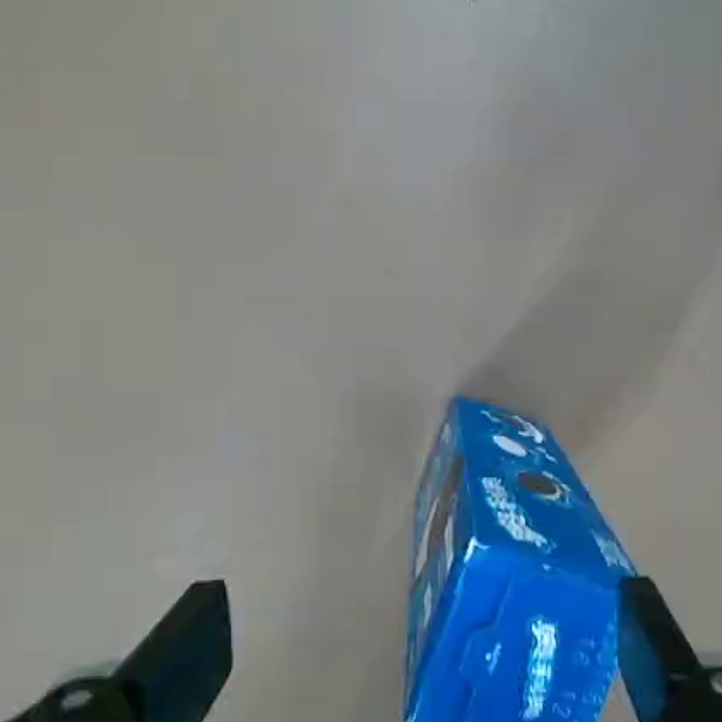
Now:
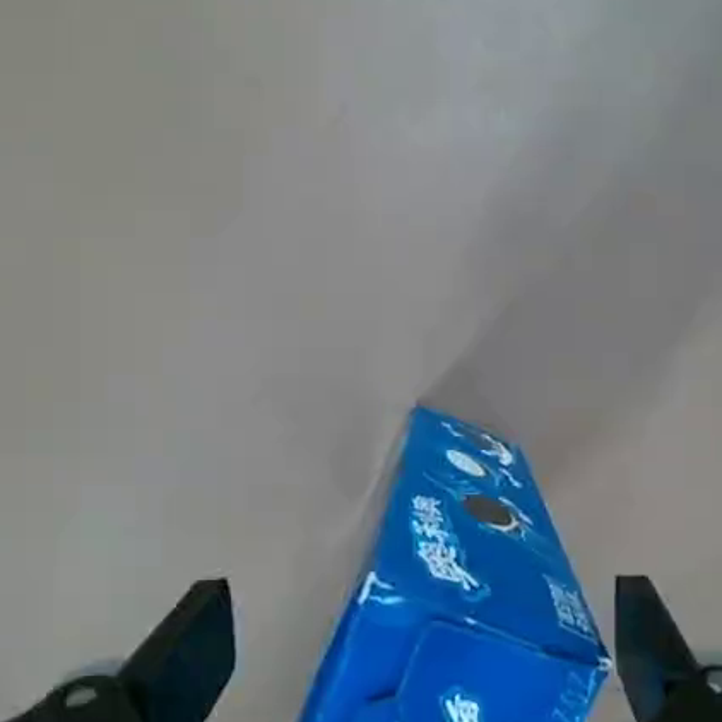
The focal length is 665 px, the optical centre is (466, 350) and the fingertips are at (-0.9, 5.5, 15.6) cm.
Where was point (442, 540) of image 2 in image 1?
[512, 511]
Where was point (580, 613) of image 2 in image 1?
[621, 556]
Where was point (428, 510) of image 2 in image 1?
[495, 488]
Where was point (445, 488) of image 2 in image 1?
[501, 468]
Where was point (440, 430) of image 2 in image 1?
[482, 417]
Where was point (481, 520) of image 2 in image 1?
[534, 492]
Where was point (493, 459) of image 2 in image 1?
[529, 439]
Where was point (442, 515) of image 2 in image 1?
[506, 491]
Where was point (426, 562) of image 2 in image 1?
[507, 528]
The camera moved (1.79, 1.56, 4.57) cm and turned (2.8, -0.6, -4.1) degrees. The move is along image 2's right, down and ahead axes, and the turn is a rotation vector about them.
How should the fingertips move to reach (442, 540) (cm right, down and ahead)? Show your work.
Match in image 1: (512, 511)
Lens distortion: small
Corrected for the turn = (512, 511) rotated by (-2.8, 0.6, 4.1) degrees = (507, 549)
Parallax in x = 507 - 442 = 65 px
Pixels from centre = 507 - 466 = 41 px
Depth = (focal length · move right - pixels from centre · move ahead) / parallax = (665 · 1.79 - 41 · 4.57) / 65 = (1190.35 - 187.37) / 65 = 1002.98 / 65 = 15.4 cm
Right of the camera = (x - centre x) · depth / focal length = (442 - 466) · 15.4 / 665 = -0.6 cm
Down from the camera = (y - centre y) · depth / focal length = (540 - 350) · 15.4 / 665 = 4.4 cm
Offset = (right, down, depth) - fingertips = (-0.6, 4.4, 15.4) - (-0.9, 5.5, 15.6) = (0.3, -1.1, -0.2) cm
Between the fingers? maybe
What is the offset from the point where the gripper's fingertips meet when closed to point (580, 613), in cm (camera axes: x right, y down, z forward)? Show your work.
Match in image 1: (621, 556)
Lens distortion: small
Corrected for the turn = (621, 556) rotated by (-2.8, 0.6, 4.1) degrees = (614, 604)
Parallax in x = 614 - 580 = 34 px
Pixels from centre = 614 - 466 = 148 px
Depth = (focal length · move right - pixels from centre · move ahead) / parallax = (665 · 1.79 - 148 · 4.57) / 34 = (1190.35 - 676.36) / 34 = 513.99 / 34 = 15.1 cm
Right of the camera = (x - centre x) · depth / focal length = (580 - 466) · 15.1 / 665 = 2.6 cm
Down from the camera = (y - centre y) · depth / focal length = (613 - 350) · 15.1 / 665 = 6.0 cm
Offset = (right, down, depth) - fingertips = (2.6, 6.0, 15.1) - (-0.9, 5.5, 15.6) = (3.5, 0.5, -0.5) cm
Between the fingers? maybe
